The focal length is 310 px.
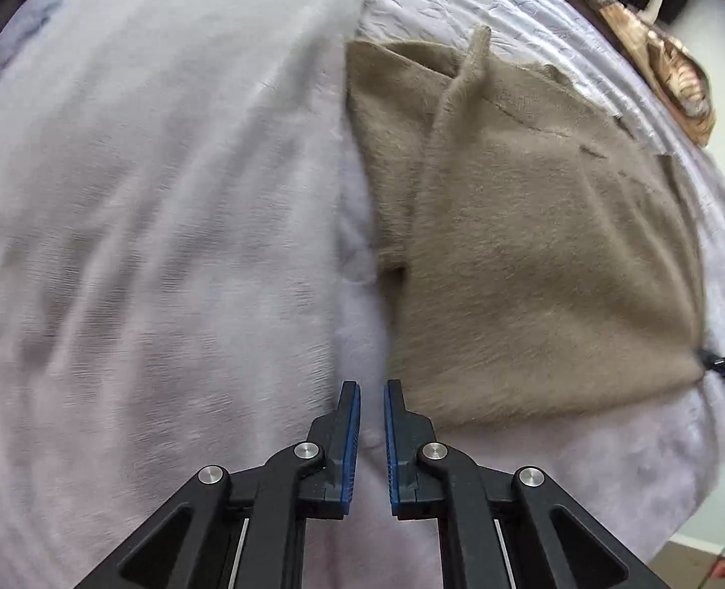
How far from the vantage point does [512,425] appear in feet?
0.410

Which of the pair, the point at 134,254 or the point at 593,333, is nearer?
the point at 134,254

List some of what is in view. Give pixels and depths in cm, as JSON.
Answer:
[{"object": "lavender bedspread", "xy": [143, 269], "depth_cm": 9.7}]

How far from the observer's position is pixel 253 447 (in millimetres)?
98

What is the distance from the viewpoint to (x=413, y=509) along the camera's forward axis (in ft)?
0.202

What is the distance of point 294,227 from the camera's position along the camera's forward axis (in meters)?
0.125

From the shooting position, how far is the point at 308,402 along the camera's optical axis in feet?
0.359

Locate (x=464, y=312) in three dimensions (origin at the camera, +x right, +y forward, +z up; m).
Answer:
(0.043, 0.128, -0.007)

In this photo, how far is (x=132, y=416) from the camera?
0.279 ft

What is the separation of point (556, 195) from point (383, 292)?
0.121 meters

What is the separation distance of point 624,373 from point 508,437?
94mm

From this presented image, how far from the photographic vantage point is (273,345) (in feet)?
0.362

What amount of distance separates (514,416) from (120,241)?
18.4 cm

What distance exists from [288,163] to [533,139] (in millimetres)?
151

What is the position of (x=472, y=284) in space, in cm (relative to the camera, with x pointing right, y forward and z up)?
(4.8, 13.0, 0.5)

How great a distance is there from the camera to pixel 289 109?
0.443 ft

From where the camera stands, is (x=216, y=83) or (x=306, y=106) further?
(x=306, y=106)

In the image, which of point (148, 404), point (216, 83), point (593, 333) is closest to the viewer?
point (148, 404)
